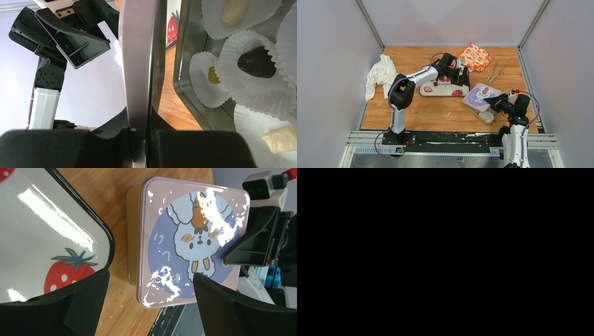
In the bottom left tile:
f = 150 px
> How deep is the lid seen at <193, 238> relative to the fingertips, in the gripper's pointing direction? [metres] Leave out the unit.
0.078
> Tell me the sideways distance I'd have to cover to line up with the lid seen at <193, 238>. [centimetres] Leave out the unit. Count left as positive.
-6.0
